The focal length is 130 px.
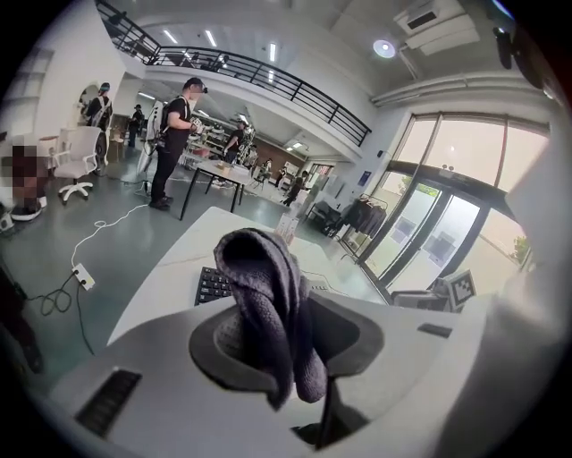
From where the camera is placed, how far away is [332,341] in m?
0.070

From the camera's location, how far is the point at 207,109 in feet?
11.266

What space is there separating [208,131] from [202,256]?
4.246 m

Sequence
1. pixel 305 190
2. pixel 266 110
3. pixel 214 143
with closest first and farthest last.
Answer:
pixel 266 110 → pixel 214 143 → pixel 305 190

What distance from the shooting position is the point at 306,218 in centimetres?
417.3

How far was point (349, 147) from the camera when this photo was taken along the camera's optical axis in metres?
3.441

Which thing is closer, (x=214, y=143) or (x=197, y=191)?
(x=197, y=191)

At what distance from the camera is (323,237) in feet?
11.516

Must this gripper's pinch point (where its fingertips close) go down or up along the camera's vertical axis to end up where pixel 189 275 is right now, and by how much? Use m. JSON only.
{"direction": "down", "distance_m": 0.073}

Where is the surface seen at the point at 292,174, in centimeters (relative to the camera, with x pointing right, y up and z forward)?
(37.2, 211.9, 530.7)

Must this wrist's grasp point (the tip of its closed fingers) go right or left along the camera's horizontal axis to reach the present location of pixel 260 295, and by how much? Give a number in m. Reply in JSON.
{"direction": "left", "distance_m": 0.021}

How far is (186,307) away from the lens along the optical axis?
22.4 cm

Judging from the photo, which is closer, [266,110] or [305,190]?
[266,110]

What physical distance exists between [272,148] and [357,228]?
4475 millimetres

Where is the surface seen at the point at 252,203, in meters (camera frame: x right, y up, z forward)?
(-0.766, 0.566, 3.235)

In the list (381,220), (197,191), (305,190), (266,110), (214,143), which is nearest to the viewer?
(197,191)

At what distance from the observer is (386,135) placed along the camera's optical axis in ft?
9.224

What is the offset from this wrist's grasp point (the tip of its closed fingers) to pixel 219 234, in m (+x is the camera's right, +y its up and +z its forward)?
(-0.255, 0.021, 0.379)

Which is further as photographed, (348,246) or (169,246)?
(348,246)

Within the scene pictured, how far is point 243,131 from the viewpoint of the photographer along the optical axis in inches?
110.83

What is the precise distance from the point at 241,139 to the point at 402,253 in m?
4.278

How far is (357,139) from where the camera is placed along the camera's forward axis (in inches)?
140.16

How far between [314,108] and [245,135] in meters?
2.074

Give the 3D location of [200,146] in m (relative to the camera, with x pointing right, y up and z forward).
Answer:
(-2.395, 2.321, 3.189)

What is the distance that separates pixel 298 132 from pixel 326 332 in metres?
5.167

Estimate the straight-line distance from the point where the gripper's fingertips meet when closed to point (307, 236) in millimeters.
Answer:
2990

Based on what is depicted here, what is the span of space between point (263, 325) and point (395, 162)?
4.319m
